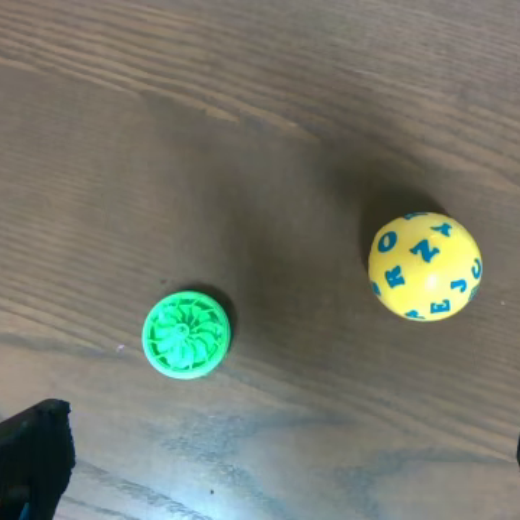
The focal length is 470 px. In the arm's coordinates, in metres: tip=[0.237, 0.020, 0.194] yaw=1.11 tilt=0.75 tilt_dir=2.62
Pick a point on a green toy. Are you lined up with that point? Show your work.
Green toy: pixel (188, 330)
Where the gripper would land, going straight down: (269, 410)
Gap right in the picture ≈ -0.050 m
Gap up in the picture ≈ 0.046 m
Picture right, in the arm's axes = (cos(yaw), sin(yaw)) = (cos(1.11), sin(1.11)) = (0.445, 0.896)
Picture up, in the arm's axes = (-sin(yaw), cos(yaw)) = (-0.896, 0.445)
Move = gap right × picture right + gap up × picture up = -0.050 × (0.445, 0.896) + 0.046 × (-0.896, 0.445) = (-0.063, -0.024) m
Target = tip + move = (0.237, 0.020) + (-0.063, -0.024) = (0.174, -0.004) m
Length of the move = √((-0.063)² + (-0.024)²) = 0.067 m
Lined up (within 0.02 m)? 0.067 ≥ 0.02, so no
